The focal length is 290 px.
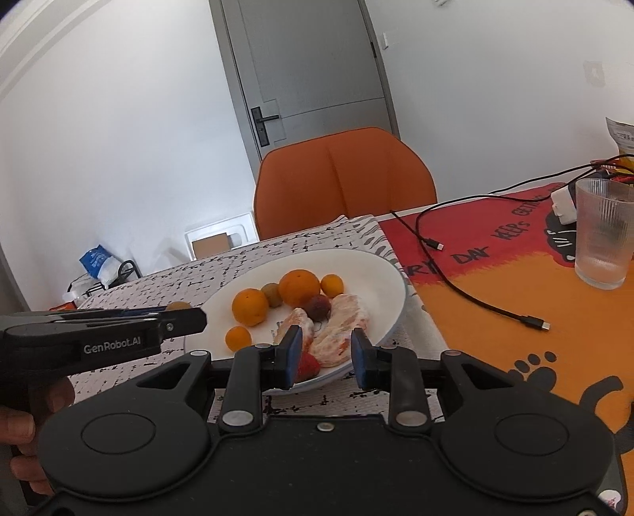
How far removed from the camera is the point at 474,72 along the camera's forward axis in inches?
28.18

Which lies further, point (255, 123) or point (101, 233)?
point (101, 233)

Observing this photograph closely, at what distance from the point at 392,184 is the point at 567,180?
1.560 feet

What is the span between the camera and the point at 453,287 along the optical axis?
0.29 meters

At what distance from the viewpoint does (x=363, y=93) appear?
150.6cm

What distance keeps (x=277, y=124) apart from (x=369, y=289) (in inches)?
60.07

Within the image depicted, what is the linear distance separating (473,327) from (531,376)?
75mm

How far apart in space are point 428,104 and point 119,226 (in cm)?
200.6

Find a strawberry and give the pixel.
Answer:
[307,364]

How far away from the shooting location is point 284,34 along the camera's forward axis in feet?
4.32

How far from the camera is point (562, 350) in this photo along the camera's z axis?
0.567ft

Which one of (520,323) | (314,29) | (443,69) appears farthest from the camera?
(314,29)

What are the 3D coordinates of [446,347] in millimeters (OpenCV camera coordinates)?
(92, 64, 206)

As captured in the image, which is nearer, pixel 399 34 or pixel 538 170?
pixel 538 170

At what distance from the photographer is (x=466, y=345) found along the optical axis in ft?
0.72

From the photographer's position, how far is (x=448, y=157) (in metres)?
1.12

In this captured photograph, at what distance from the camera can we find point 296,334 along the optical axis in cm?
11.7

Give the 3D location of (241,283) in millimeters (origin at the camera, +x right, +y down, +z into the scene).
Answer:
(-95, 23, 329)

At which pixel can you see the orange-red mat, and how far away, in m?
(515,286), 0.262 m
